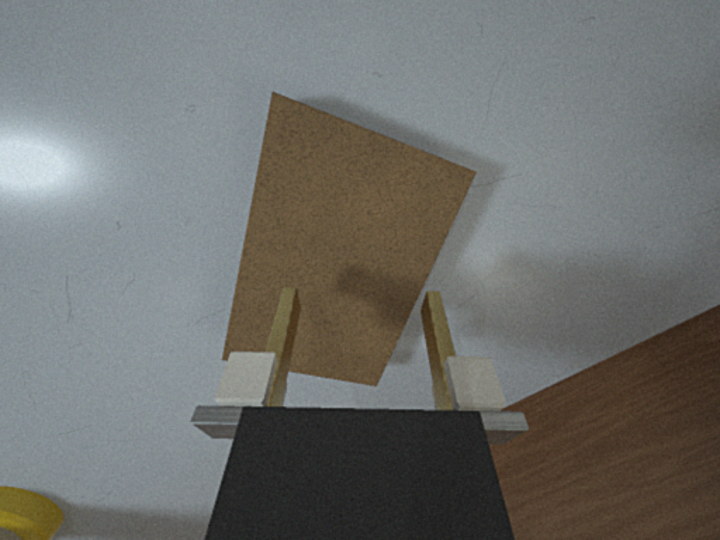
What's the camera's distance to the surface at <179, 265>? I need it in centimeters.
18.5 centimeters
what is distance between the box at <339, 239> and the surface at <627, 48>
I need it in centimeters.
20.4 centimeters
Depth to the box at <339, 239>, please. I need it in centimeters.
16.2 centimeters
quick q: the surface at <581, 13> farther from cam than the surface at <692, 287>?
no
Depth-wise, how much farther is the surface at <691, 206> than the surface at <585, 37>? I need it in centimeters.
5.2 centimeters
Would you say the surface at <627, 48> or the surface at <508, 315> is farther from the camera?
the surface at <508, 315>
